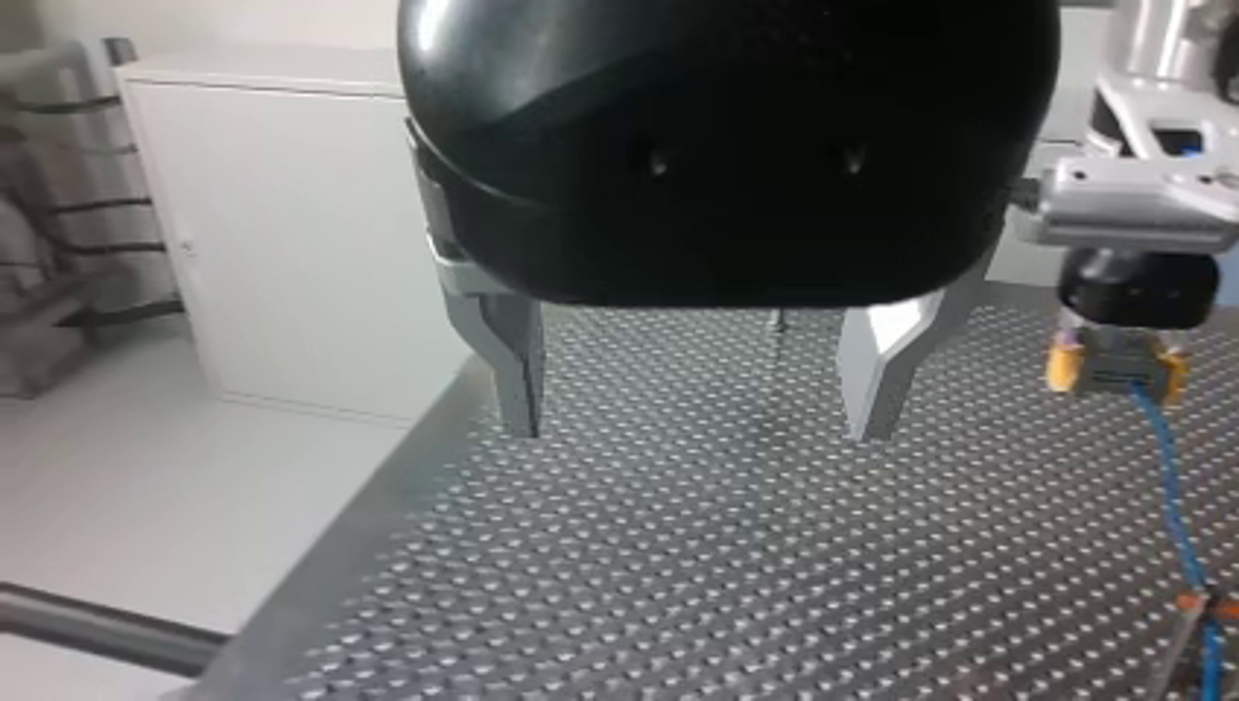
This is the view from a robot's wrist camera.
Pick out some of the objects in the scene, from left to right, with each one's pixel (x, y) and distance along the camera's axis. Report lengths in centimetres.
1. black metal pipe: [33, 614], 55.8 cm
2. black metal pipe: [103, 103], 190.8 cm
3. black metal pipe: [138, 313], 216.5 cm
4. white metal cabinet: [293, 220], 166.0 cm

